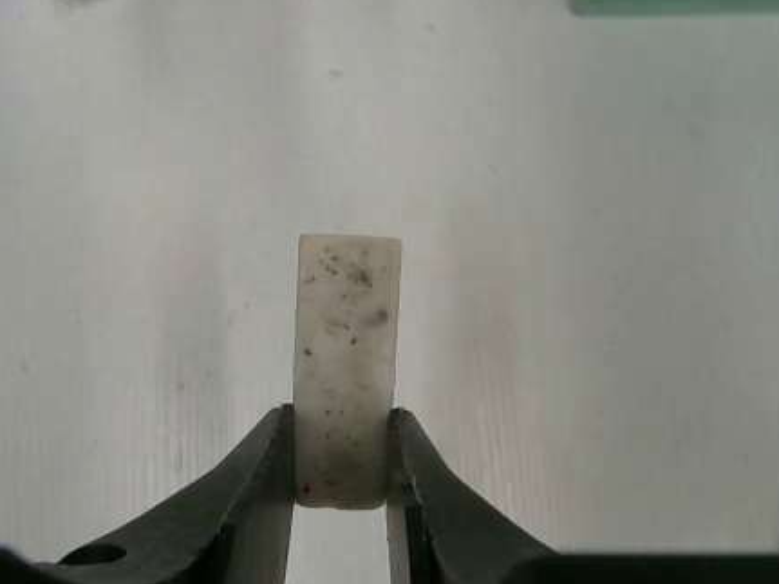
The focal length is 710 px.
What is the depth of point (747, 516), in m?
0.267
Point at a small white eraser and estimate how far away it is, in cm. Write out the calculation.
Location: (349, 273)
Edges: (337, 506), (351, 237)
Size in pixels = sqrt((351 - 337)^2 + (506 - 237)^2) = 269 px
True size ≈ 5.8 cm
Distance from the camera = focal length * true size / size in pixels = 710 * 5.8 / 269 = 15.3 cm
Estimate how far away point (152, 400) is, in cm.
28.3
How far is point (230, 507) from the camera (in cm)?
9.2
